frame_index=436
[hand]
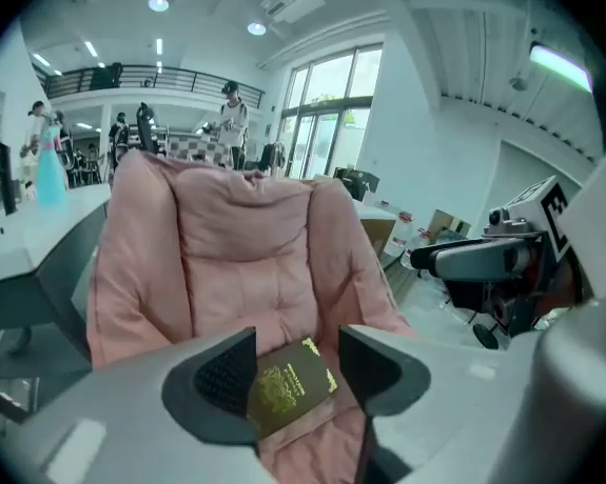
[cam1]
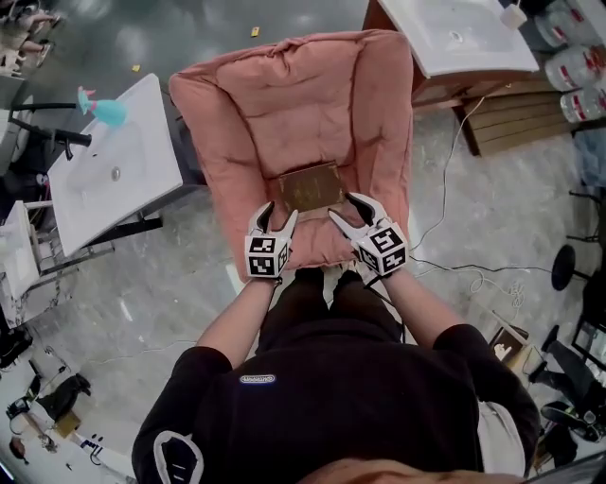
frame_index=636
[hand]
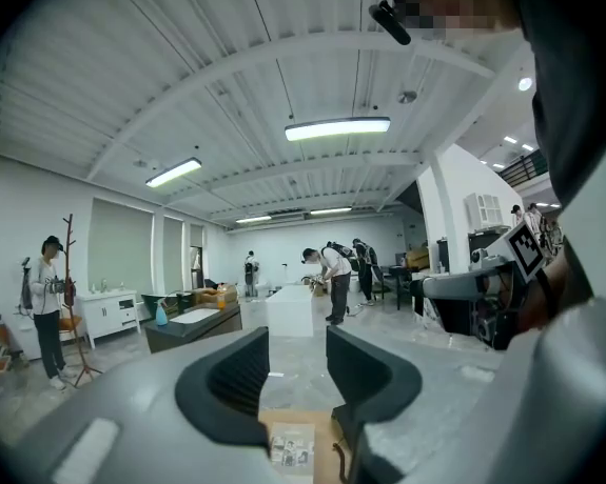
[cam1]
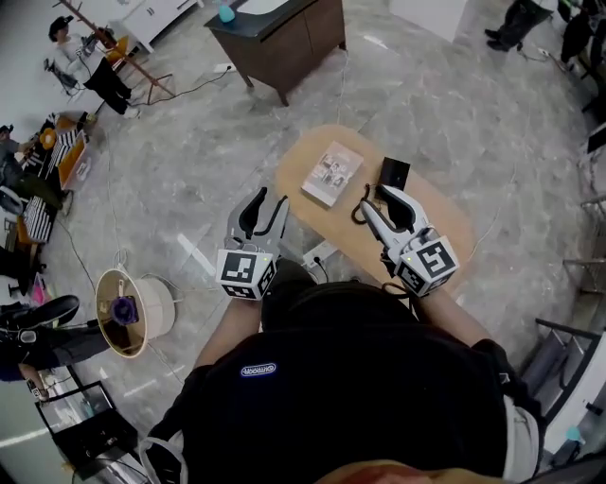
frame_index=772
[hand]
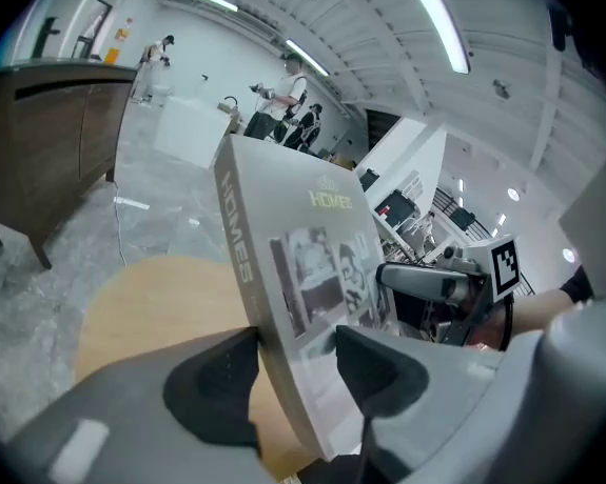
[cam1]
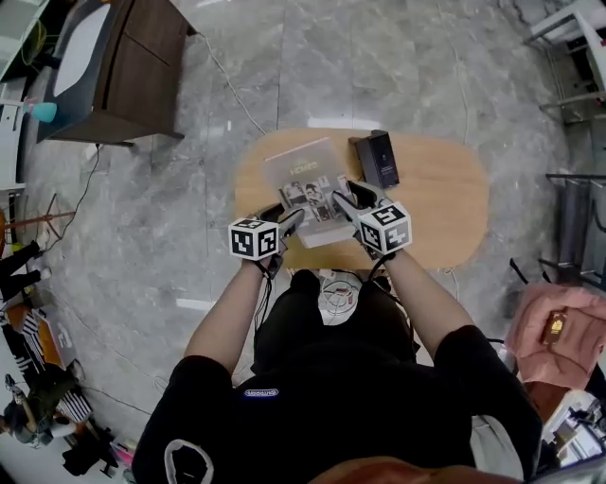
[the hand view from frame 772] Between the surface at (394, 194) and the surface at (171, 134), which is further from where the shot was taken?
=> the surface at (394, 194)
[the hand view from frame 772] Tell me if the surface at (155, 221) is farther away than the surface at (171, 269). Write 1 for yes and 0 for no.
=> 1
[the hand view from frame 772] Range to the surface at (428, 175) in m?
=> ~3.52 metres
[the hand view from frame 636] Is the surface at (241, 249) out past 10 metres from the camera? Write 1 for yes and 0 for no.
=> 0
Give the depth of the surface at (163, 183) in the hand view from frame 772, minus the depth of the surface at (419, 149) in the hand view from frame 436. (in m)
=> -1.18 metres
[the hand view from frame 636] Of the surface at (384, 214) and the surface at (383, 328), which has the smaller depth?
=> the surface at (383, 328)
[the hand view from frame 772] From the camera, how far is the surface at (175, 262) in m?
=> ~0.29 metres
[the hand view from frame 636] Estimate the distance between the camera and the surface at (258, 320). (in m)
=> ~2.92 metres
